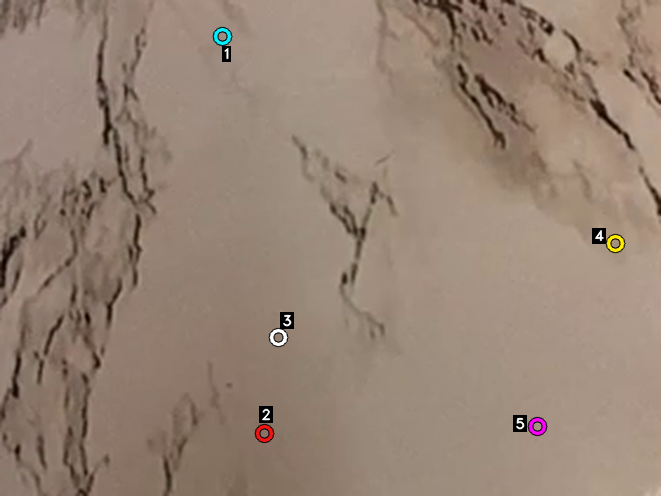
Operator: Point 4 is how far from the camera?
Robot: About 10 centimetres
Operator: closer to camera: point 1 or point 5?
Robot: Point 5
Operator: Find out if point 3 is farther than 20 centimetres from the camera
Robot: No
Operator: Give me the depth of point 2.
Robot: About 11 centimetres
